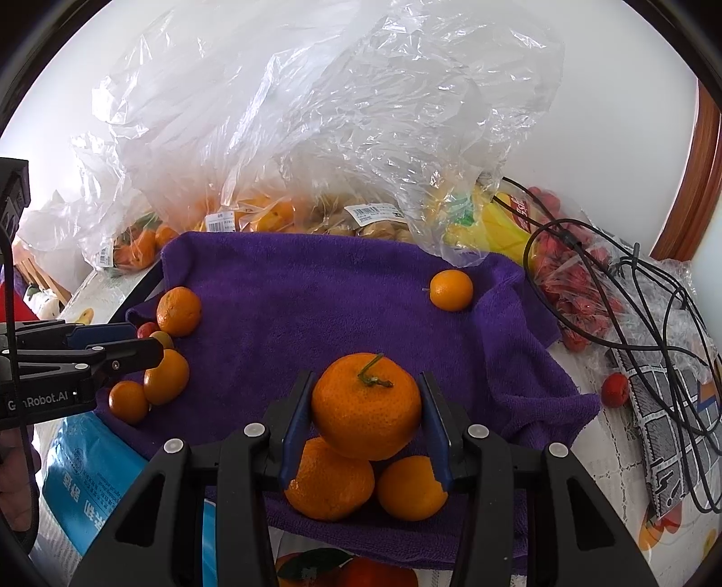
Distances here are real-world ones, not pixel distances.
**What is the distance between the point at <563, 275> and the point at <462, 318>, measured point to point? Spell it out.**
One hundred two millimetres

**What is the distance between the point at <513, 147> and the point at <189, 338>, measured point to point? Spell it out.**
Two hundred ninety-one millimetres

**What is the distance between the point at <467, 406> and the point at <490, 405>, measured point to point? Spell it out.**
Fourteen millimetres

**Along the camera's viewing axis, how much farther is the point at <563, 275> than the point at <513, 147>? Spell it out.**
Forty-one millimetres

